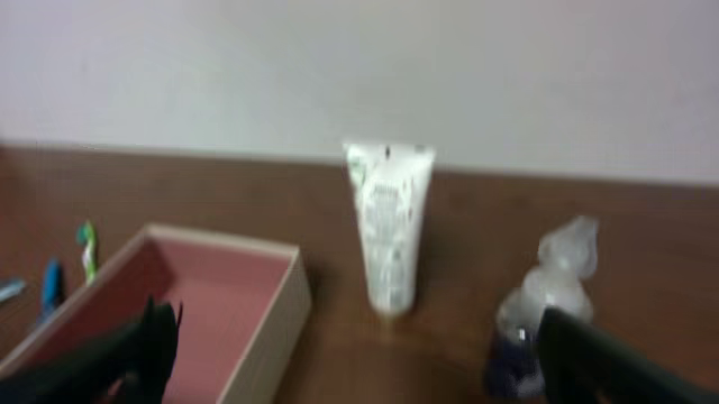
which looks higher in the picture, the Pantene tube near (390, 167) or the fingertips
The Pantene tube near (390, 167).
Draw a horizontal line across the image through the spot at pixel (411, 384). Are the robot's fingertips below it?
No.
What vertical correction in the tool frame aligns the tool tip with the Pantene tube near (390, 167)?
Down by 2.5 centimeters.
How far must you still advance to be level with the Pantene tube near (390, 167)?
20.0 centimeters.
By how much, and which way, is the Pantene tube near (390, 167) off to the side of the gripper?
Right by 2.6 centimeters.
